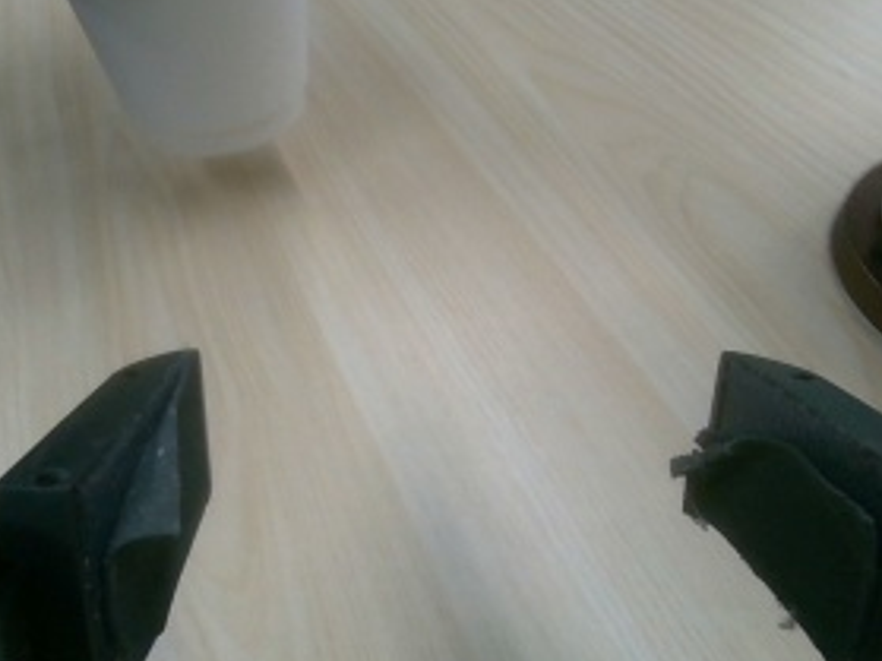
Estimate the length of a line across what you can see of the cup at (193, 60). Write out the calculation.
Actual size ≈ 6.8 cm
Edges: (99, 60), (308, 60)
Apparent size = 308 - 99 = 209 px
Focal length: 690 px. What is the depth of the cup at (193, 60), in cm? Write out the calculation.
Distance = focal length · actual size / apparent size = 690 · 6.8 / 209 = 22.4 cm
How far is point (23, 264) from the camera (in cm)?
24.0
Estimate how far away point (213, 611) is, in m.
0.17
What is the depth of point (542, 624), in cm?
16.0
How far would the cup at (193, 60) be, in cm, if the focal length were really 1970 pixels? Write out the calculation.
Distance = focal length · actual size / apparent size = 1970 · 6.8 / 209 = 64.1 cm
